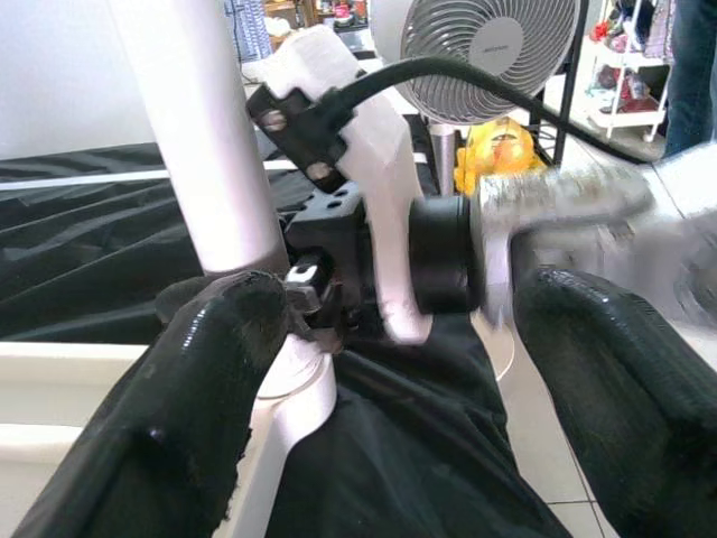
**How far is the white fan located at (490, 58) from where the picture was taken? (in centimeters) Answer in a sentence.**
The white fan located at (490, 58) sits 58.5 centimeters from the camera.

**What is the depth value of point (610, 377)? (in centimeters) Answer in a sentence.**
The depth of point (610, 377) is 6.8 centimeters.

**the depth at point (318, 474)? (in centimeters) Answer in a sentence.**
Point (318, 474) appears at a camera distance of 24.1 centimeters.

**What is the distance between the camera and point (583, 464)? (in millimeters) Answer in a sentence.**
The z-distance from the camera to point (583, 464) is 75 millimeters.

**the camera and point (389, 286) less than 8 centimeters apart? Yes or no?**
No

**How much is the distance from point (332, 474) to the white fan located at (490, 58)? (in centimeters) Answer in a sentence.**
Point (332, 474) and the white fan located at (490, 58) are 55.0 centimeters apart.

